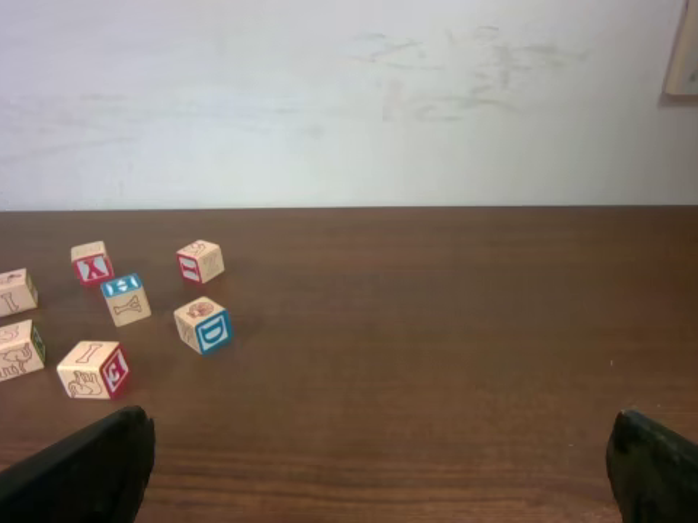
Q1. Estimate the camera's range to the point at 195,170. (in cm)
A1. around 63.4 cm

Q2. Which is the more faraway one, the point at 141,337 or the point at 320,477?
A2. the point at 141,337

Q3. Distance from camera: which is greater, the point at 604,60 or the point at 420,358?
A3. the point at 604,60

